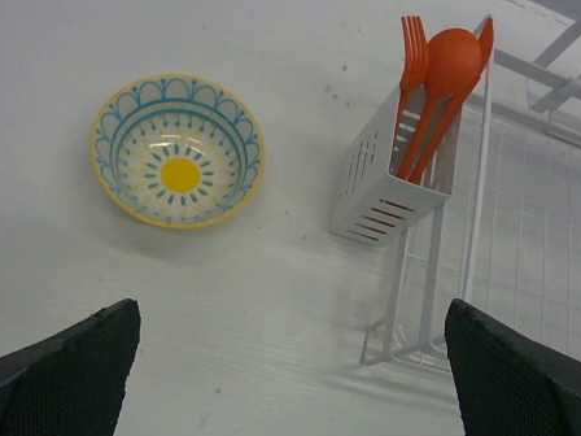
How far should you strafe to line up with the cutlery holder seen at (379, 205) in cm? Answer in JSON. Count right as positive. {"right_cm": 5.6}
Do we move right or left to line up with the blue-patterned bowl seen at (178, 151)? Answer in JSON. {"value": "left"}
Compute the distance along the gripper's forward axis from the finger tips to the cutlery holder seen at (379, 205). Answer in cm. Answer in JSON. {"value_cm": 18.4}
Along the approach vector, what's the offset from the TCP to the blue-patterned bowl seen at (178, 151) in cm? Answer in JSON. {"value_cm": 24.6}
